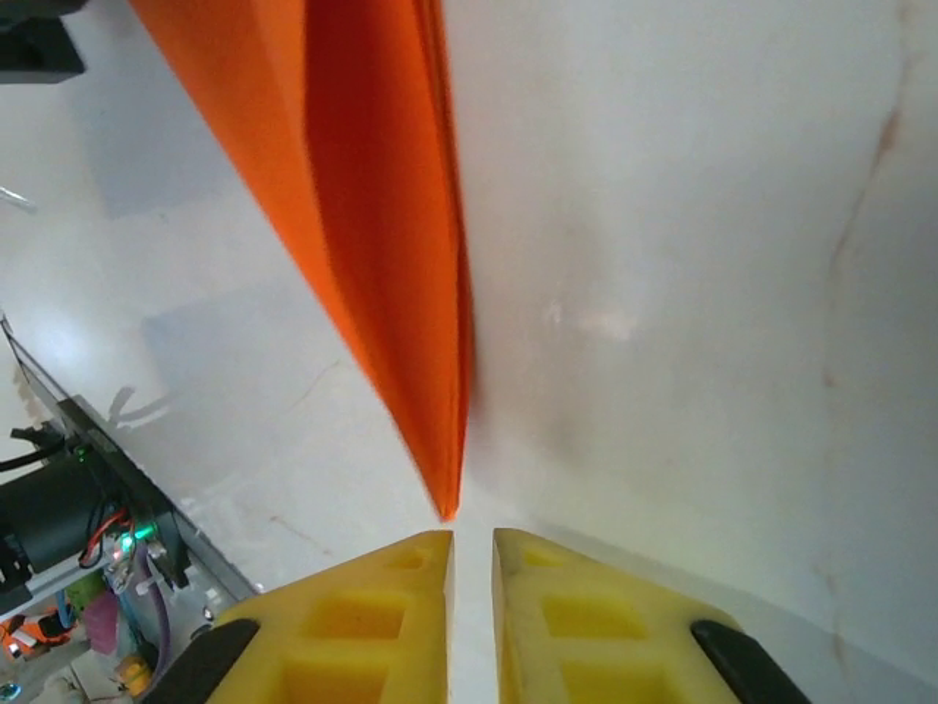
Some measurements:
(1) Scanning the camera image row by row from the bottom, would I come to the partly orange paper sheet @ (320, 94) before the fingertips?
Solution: No.
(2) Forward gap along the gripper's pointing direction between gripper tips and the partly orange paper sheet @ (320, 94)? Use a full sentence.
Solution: In the gripper's forward direction, the gap from the tips to the partly orange paper sheet @ (320, 94) measures 2.5 cm.
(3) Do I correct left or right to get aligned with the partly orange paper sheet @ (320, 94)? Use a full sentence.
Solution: Relative to my fingers, the partly orange paper sheet @ (320, 94) is on my left.
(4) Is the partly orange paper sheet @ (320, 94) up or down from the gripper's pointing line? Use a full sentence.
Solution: In gripper coordinates, pointing straight at the partly orange paper sheet @ (320, 94) requires the gripper to move up.
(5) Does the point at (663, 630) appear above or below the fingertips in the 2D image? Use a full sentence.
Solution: In the 2D image, the point at (663, 630) is below the fingertips.
